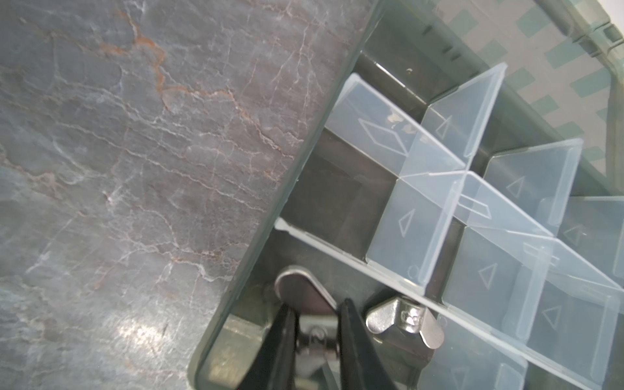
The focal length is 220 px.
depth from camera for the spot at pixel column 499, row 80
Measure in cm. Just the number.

11.7

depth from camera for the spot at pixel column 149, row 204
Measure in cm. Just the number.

12.1

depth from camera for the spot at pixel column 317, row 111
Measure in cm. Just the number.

15.1

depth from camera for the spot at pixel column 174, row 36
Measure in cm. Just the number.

12.8

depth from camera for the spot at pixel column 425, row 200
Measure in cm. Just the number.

12.5

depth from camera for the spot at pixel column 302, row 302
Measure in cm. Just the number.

8.8

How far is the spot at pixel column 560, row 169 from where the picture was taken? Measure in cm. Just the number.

13.7

